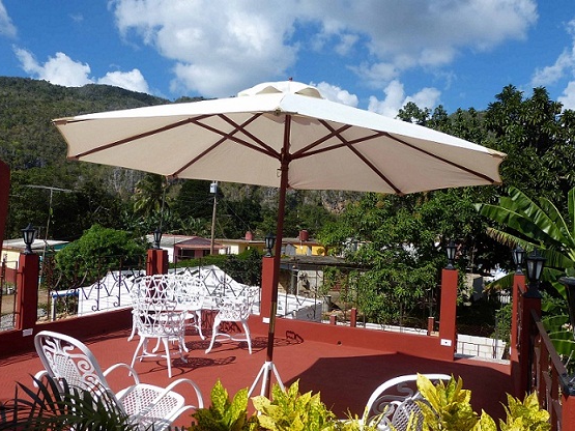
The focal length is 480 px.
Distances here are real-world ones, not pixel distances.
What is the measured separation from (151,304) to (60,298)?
50.6 feet

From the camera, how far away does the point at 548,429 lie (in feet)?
5.92

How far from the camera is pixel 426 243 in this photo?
46.5 feet

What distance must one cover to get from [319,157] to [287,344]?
3061 millimetres

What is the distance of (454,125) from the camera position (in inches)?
673

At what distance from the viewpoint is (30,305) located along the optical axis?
570 centimetres

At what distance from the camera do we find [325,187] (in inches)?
200

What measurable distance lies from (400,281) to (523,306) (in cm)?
1001

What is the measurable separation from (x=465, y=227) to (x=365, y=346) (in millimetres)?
9111

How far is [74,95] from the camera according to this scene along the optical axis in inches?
2905

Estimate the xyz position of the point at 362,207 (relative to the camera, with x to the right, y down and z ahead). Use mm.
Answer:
(2405, -251, 15393)

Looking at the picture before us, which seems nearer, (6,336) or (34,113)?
(6,336)

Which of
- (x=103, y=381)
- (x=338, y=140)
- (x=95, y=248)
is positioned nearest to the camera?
(x=103, y=381)

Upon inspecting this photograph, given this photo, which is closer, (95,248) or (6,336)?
(6,336)

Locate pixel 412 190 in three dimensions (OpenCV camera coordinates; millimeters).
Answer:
(1237, -251, 4699)

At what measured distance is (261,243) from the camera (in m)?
34.8

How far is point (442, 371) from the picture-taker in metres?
5.43

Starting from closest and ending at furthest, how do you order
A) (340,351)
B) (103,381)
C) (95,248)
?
(103,381) < (340,351) < (95,248)

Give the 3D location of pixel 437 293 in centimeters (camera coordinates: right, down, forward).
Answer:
(467, 243, 1478)

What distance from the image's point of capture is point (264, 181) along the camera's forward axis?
205 inches

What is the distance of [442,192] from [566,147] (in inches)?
168

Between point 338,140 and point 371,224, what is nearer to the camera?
point 338,140

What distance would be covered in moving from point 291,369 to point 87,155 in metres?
3.07
